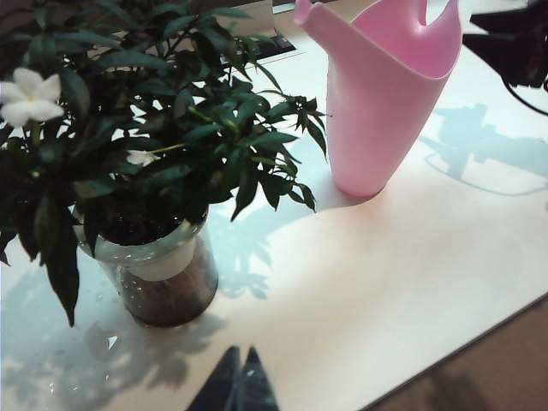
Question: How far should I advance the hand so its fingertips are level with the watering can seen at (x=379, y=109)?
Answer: approximately 302 millimetres

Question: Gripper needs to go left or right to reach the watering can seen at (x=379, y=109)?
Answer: right

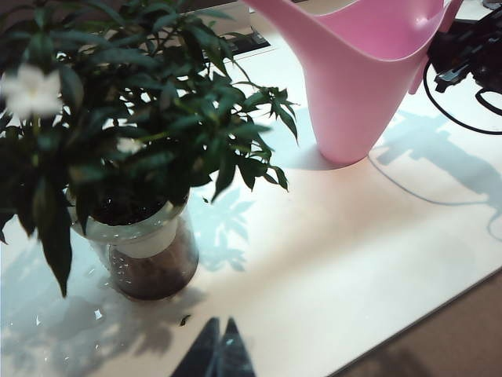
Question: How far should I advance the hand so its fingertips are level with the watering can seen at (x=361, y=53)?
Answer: approximately 330 millimetres

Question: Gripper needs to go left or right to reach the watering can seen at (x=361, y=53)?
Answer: right

